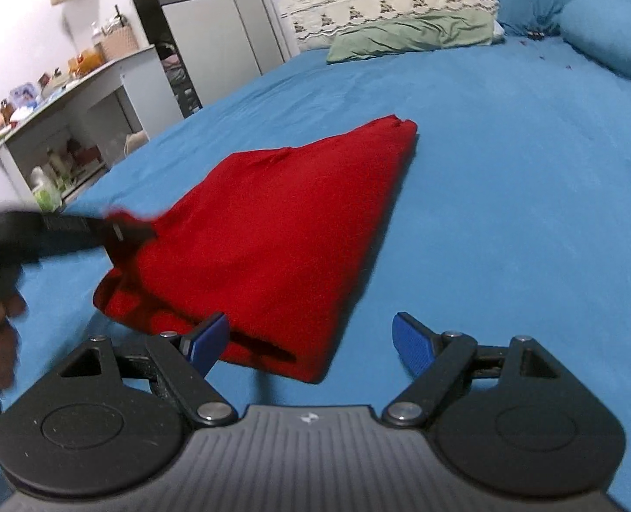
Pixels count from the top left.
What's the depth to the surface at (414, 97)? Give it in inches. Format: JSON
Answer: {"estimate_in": 17.5}
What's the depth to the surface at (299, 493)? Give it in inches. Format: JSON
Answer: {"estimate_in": 1.5}
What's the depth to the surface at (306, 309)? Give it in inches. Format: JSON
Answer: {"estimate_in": 5.8}
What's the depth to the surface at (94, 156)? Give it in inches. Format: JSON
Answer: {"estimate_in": 41.4}
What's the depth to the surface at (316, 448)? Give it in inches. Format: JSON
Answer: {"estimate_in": 1.9}
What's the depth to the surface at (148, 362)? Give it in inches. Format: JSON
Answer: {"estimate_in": 3.1}
